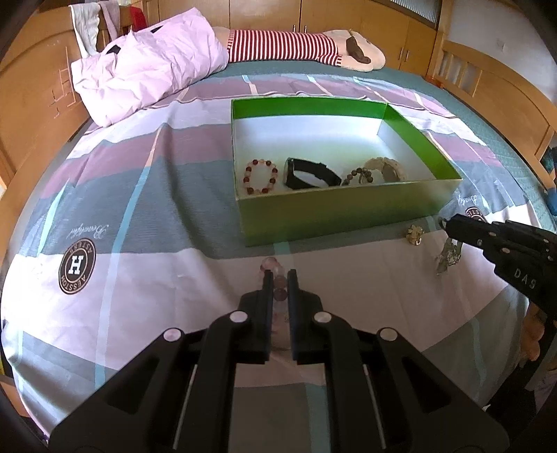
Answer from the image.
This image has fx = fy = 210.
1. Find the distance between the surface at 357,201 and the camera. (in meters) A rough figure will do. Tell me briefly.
Roughly 0.18 metres.
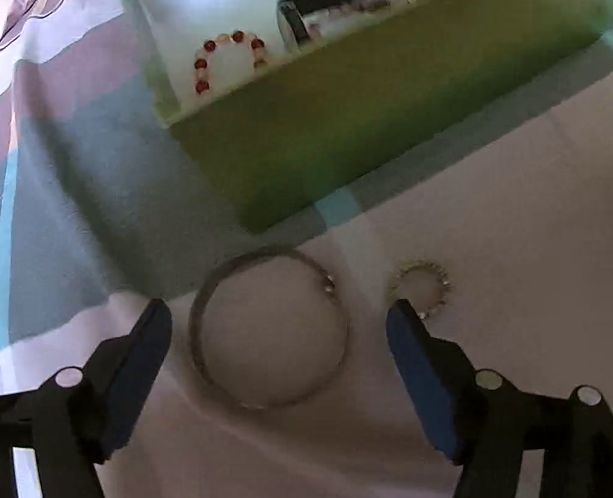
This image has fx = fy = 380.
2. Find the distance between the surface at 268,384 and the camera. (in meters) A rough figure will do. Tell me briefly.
Roughly 0.13 metres.
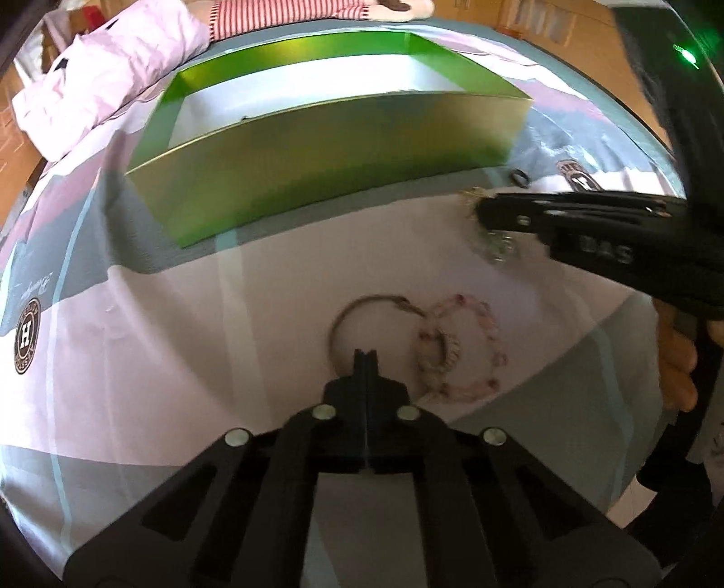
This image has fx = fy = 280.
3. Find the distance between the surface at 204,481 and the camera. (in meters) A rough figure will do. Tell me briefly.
Roughly 0.05 metres.
